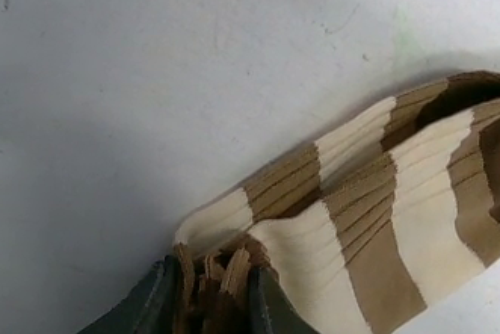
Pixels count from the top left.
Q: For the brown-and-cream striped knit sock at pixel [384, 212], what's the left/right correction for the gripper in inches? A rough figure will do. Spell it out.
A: two inches to the right
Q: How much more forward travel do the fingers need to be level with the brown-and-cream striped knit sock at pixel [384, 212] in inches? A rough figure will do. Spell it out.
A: one inch
